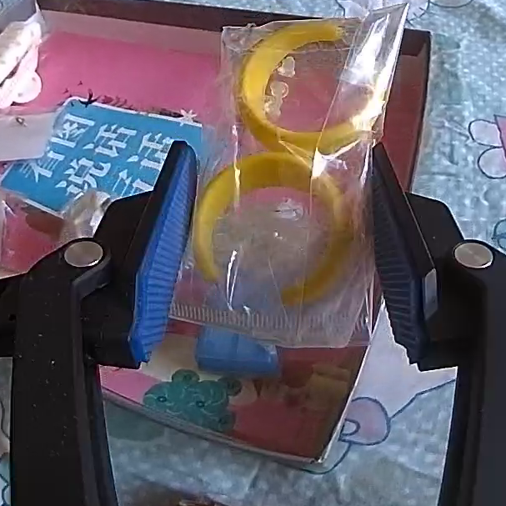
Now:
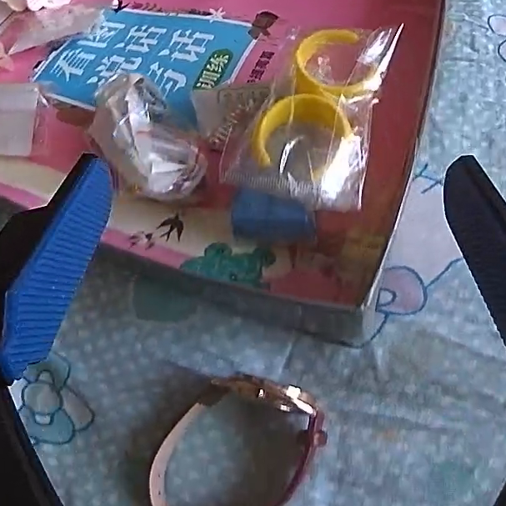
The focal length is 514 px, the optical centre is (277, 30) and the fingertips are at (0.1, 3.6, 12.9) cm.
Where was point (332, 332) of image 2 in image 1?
[296, 456]
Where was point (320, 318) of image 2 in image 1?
[285, 444]
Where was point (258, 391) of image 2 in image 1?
out of view
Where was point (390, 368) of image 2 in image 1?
[352, 491]
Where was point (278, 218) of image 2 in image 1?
[242, 359]
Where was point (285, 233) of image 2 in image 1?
[250, 370]
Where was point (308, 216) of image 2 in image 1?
[272, 356]
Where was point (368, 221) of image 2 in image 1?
[335, 355]
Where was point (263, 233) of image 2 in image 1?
[227, 370]
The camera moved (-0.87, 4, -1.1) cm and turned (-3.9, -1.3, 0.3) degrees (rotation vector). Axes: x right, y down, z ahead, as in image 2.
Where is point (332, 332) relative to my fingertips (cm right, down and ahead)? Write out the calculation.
In image 1: (296, 456)
Lens distortion: too large to triangulate
Estimated depth ≈ 15.2 cm
Right of the camera ≈ 1.9 cm
Down from the camera ≈ 10.3 cm
From the fingertips = (right, down, depth) - fingertips = (1.9, 10.3, 15.2) - (0.1, 3.6, 12.9) = (1.8, 6.7, 2.3) cm
Would the fingertips close on that exact spot? no
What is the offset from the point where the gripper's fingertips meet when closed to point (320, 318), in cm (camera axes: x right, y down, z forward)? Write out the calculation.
In image 1: (285, 444)
Lens distortion: too large to triangulate
Estimated depth ≈ 14.4 cm
Right of the camera ≈ 1.4 cm
Down from the camera ≈ 9.2 cm
From the fingertips = (right, down, depth) - fingertips = (1.4, 9.2, 14.4) - (0.1, 3.6, 12.9) = (1.3, 5.6, 1.5) cm
Would the fingertips close on that exact spot? no
